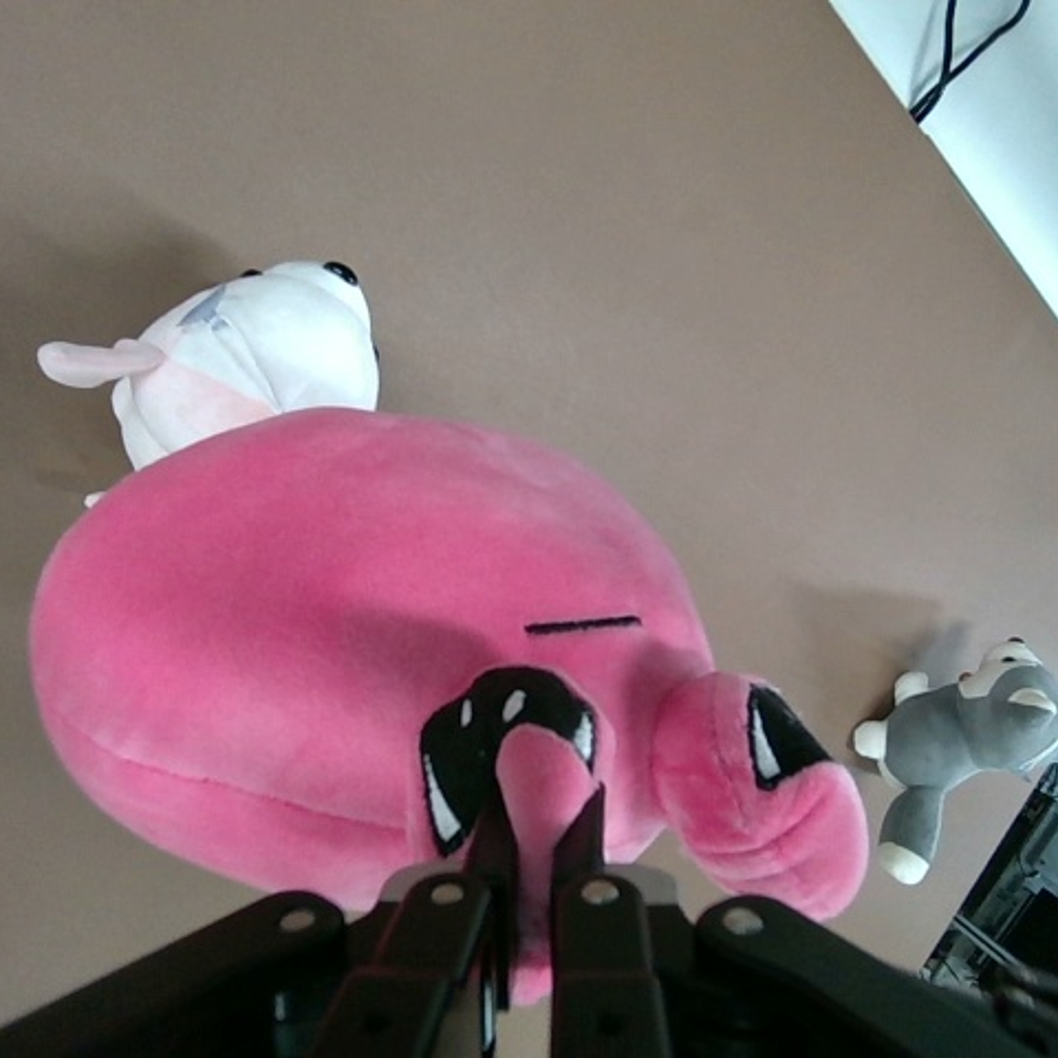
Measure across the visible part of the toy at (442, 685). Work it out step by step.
Real size ≈ 19.5 cm
Edges: (74, 529), (865, 864)
Size in the image = √((865 − 74)² + (864 − 529)²) = 859 px
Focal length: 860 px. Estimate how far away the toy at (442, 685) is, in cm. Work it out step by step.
Distance = focal length × real size / size in the image = 860 × 19.5 / 859 = 19.5 cm
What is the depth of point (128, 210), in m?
0.441
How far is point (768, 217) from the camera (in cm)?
64.4
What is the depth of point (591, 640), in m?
0.201
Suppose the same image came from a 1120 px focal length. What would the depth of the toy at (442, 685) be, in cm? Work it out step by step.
Distance = focal length × real size / size in the image = 1120 × 19.5 / 859 = 25.4 cm
